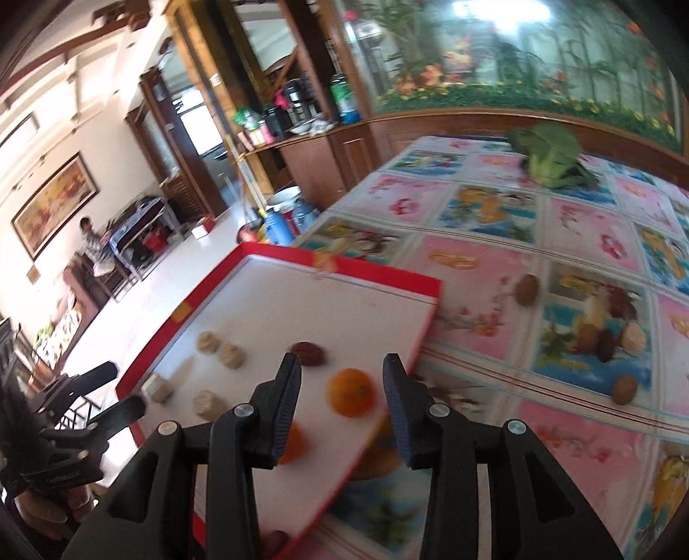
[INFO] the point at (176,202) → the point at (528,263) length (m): 4.5
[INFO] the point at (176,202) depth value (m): 3.4
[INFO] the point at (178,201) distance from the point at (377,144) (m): 3.5
